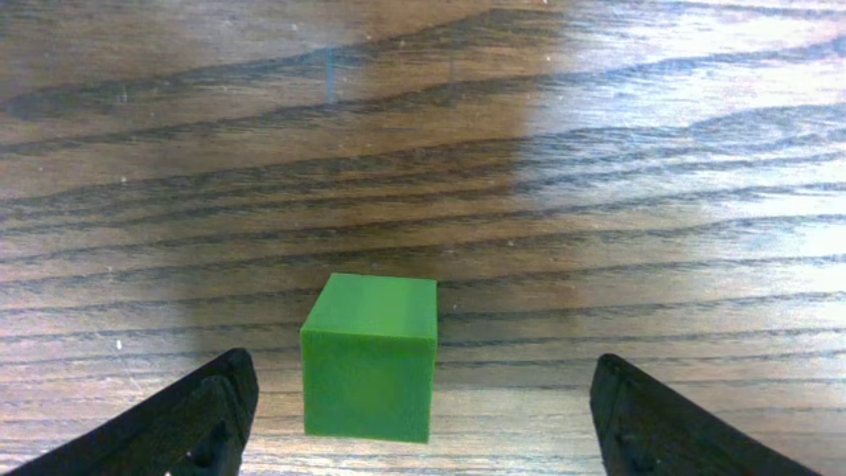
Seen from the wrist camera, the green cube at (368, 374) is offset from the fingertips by 1 cm left.
